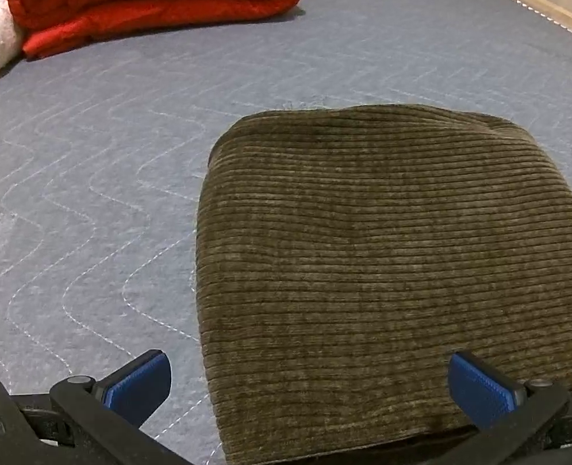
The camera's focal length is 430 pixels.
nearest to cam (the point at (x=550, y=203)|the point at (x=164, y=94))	point at (x=550, y=203)
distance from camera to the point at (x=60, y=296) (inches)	13
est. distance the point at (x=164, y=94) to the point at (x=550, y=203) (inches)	20
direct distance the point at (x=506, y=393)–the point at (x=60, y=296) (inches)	13
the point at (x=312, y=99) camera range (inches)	22
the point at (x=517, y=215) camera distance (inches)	11
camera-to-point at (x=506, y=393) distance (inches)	4
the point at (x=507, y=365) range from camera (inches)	8
